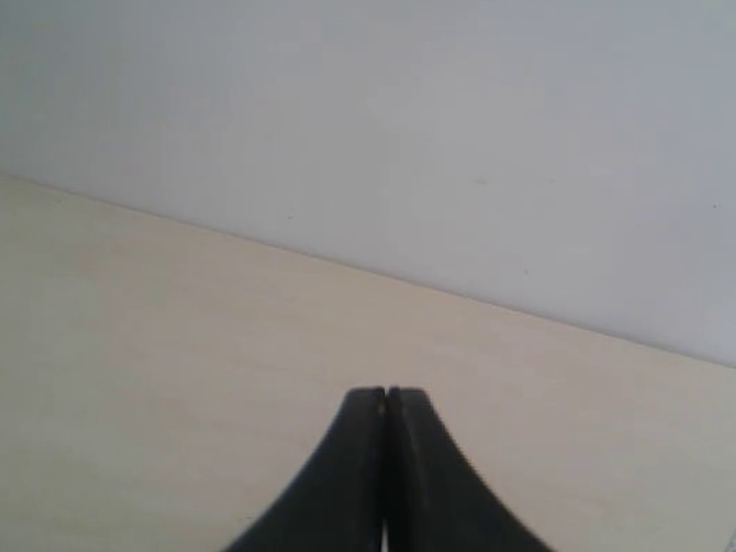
Verify: the spot at pixel (427, 508) has smaller depth from the camera than the spot at pixel (220, 477). Answer yes or no.
yes
Estimate depth: the spot at pixel (345, 105).
63.2 cm
Please report the distance between the lens and the spot at pixel (332, 455).
9.2 cm
What's the range from the camera to the spot at pixel (149, 94)?
63.4 cm
So how far away from us is the spot at pixel (225, 427) in this picture?
44.4 cm
Could you work out the distance between the spot at pixel (345, 105) and the spot at pixel (332, 455)?
57.0 cm
Depth reading at the spot at pixel (547, 3)?
57.9 cm
